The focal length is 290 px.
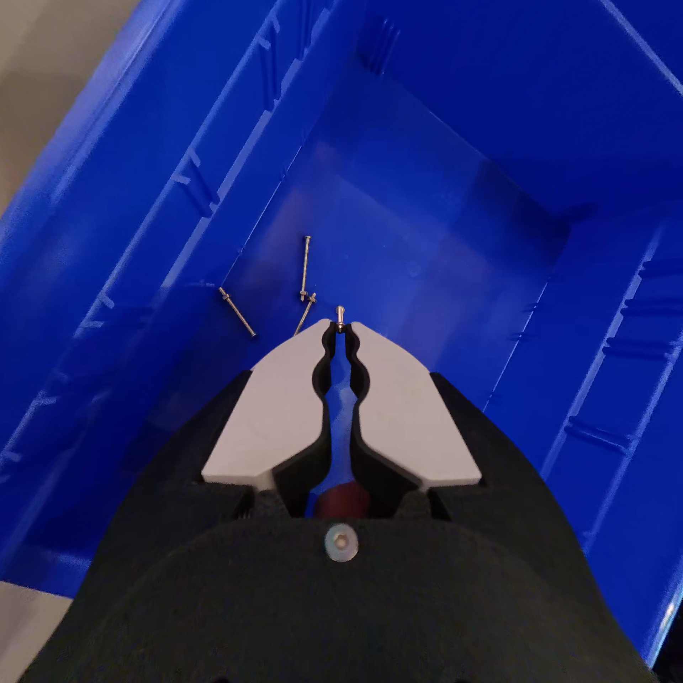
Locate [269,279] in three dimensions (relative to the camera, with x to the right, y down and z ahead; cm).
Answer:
(-4.0, -3.4, 15.9)

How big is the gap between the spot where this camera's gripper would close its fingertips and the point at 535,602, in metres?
0.12

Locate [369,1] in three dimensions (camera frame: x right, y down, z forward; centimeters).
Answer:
(1.4, -16.4, 13.9)

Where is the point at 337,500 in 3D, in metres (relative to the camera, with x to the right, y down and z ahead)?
(-0.002, 0.073, 0.131)

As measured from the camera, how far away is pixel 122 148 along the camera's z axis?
61 millimetres

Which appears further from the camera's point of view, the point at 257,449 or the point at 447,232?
the point at 447,232

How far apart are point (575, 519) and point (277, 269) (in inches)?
7.38

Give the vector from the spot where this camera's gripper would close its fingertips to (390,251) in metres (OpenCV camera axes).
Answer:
(0.029, -0.047, 0.029)

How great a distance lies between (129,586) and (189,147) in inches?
3.91

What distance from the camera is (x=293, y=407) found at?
0.269 feet

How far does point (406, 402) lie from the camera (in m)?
0.08

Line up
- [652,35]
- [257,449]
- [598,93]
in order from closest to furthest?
[257,449] → [652,35] → [598,93]

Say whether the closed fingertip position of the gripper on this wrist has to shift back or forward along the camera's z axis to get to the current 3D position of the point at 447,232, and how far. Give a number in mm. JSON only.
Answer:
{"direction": "forward", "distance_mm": 37}

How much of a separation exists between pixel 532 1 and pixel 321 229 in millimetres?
124

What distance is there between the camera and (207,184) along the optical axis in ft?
0.30

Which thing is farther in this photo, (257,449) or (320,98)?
(320,98)

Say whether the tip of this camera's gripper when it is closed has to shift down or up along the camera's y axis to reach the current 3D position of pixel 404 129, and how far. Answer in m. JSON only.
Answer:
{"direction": "up", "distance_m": 0.119}

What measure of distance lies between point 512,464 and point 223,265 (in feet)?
0.46

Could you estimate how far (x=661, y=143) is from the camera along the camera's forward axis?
13.7cm

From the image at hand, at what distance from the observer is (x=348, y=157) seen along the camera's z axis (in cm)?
16.5

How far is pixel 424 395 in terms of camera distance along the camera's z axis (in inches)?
3.40

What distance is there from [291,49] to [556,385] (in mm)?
199

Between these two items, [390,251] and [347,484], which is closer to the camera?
[347,484]

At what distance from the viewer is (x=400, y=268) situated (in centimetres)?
17.6

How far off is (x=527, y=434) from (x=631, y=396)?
1.98 inches

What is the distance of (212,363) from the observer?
15.4 centimetres

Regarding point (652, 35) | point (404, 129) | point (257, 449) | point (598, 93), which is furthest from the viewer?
point (404, 129)
